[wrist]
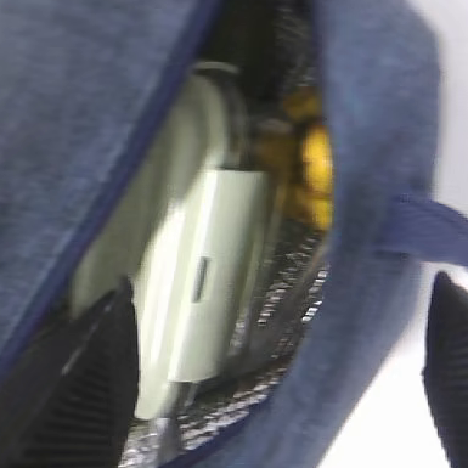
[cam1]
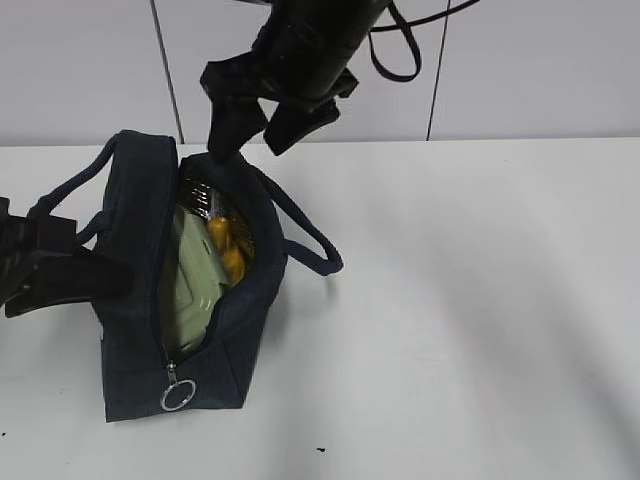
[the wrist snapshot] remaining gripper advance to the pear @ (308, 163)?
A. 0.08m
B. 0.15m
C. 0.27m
B
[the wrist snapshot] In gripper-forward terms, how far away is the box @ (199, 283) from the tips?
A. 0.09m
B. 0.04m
A
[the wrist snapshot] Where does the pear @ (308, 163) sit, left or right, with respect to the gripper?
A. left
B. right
B
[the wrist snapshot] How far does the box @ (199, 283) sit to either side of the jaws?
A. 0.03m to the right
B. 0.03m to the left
B
